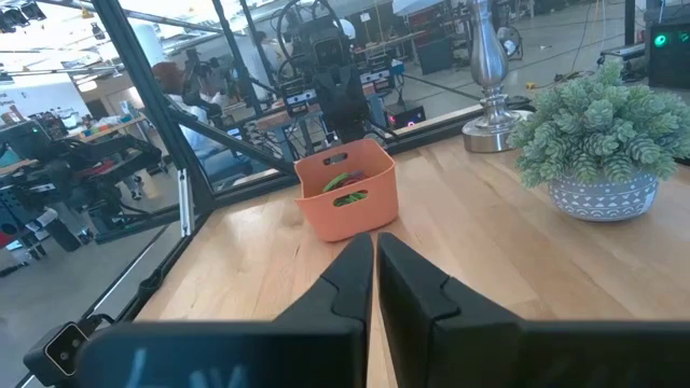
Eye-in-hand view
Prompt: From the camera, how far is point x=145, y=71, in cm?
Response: 68 centimeters

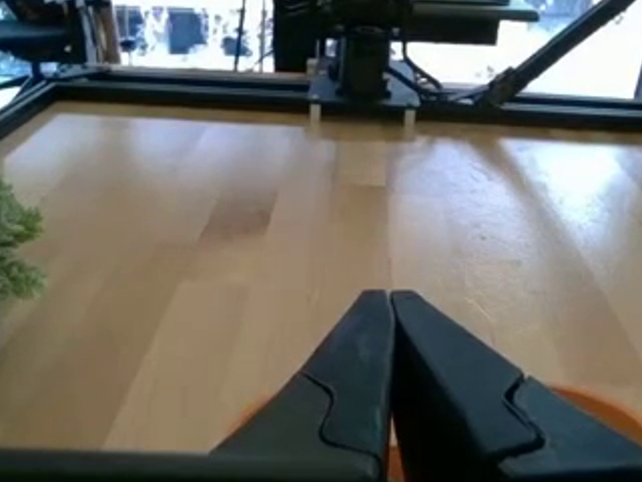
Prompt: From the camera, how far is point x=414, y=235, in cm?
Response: 50 centimeters

